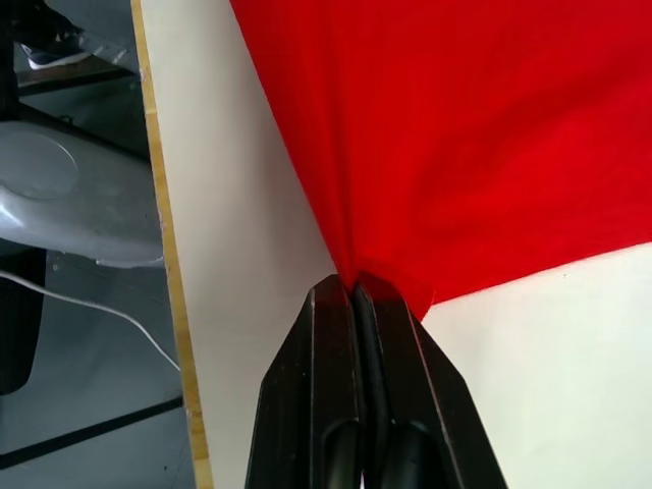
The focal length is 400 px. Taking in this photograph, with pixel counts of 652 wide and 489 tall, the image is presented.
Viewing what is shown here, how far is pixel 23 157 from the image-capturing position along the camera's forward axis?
0.28 m

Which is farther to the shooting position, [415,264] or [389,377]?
[415,264]

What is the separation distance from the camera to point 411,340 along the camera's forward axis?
6.7 cm

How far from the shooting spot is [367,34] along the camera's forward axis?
13.9 cm

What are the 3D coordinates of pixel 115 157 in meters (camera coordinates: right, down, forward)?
(-0.179, -0.075, 0.341)

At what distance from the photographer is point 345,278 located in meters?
0.10

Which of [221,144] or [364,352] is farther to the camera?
[221,144]

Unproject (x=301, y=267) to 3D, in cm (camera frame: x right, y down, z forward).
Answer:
(-0.7, 0.8, 13.7)

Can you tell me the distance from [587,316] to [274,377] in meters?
0.11

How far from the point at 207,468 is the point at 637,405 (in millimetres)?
137

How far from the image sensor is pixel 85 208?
304 mm

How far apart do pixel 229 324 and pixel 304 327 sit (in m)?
0.07

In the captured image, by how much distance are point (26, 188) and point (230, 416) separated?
24.4cm

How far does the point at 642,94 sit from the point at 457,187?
84 mm

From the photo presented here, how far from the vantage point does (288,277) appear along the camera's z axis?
0.451ft

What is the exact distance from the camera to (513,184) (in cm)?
13.0

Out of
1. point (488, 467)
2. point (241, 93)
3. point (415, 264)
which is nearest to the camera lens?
point (488, 467)

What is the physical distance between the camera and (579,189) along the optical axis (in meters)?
0.13

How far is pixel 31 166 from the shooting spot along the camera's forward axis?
0.28 metres

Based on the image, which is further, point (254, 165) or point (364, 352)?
point (254, 165)

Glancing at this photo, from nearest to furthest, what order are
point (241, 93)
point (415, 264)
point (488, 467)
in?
point (488, 467) < point (415, 264) < point (241, 93)

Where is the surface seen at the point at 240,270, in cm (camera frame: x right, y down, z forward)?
(-2.9, 0.9, 14.2)

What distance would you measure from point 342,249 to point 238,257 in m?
0.05
